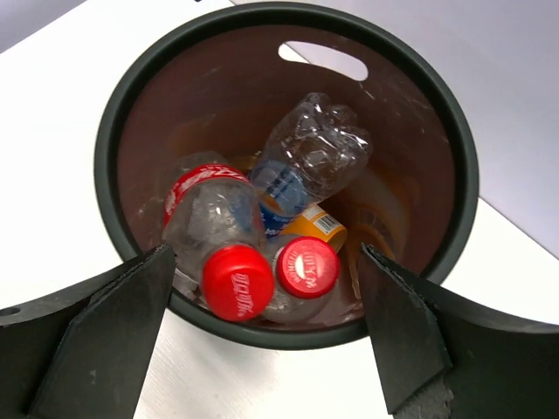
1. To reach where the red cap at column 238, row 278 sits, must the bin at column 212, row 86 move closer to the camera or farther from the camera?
Closer.
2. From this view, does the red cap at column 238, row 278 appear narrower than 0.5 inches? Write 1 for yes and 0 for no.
0
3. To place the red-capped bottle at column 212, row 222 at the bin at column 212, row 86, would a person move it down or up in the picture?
Up.
